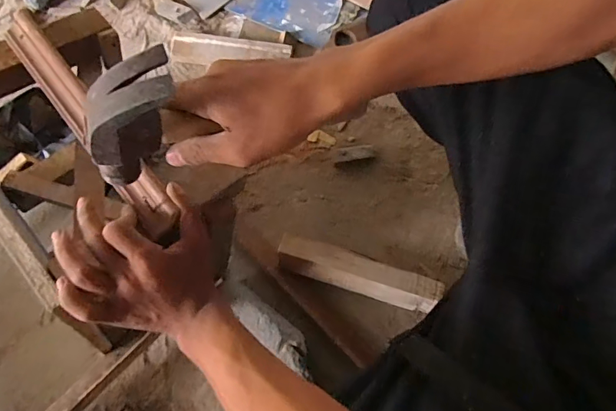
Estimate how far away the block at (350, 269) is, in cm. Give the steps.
Edges: (278, 248), (438, 301)
Real span ≈ 24.9 cm
Span in the image = sqrt((438 - 278)^2 + (301 - 248)^2) = 169 px
Focal length ≈ 460 px
Depth = focal length * real span / span in the image = 460 * 24.9 / 169 = 67.8 cm
